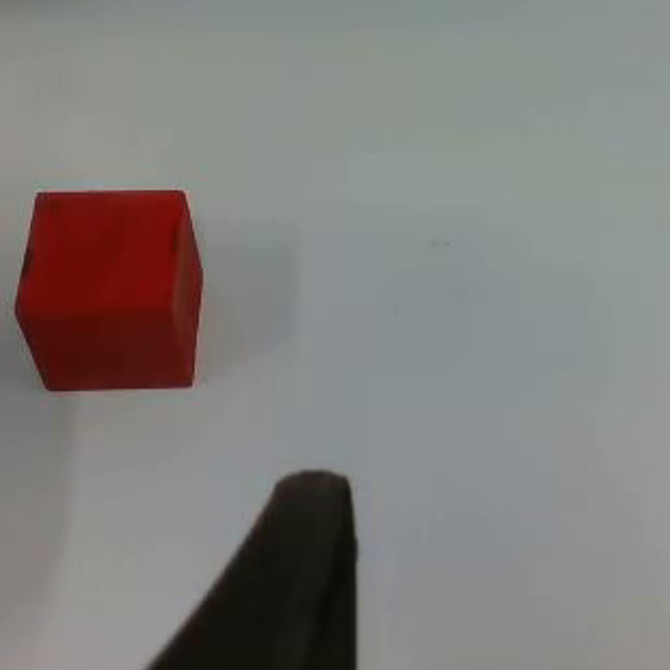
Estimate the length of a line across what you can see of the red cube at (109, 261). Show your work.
Actual size ≈ 6.7 cm
Endpoints: (109, 191), (109, 390)
Size in pixels = 390 - 191 = 199 px
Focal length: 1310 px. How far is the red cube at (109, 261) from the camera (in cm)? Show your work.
Distance = focal length * actual size / size in pixels = 1310 * 6.7 / 199 = 44.1 cm
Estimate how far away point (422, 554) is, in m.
0.405
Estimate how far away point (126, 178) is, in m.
0.507
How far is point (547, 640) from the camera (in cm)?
38.7
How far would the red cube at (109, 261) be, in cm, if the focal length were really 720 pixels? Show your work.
Distance = focal length * actual size / size in pixels = 720 * 6.7 / 199 = 24.2 cm
